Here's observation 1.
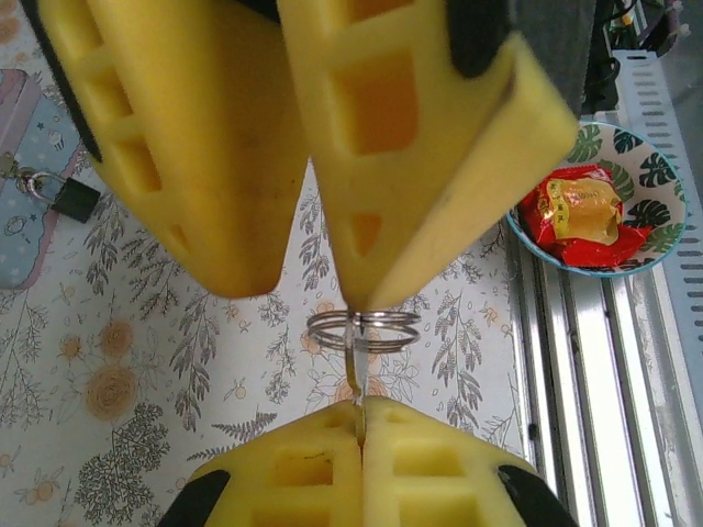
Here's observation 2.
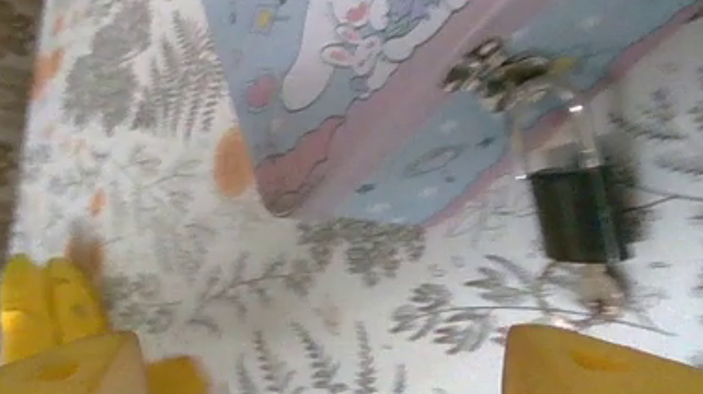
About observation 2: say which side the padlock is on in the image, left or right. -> right
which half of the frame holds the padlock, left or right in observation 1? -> left
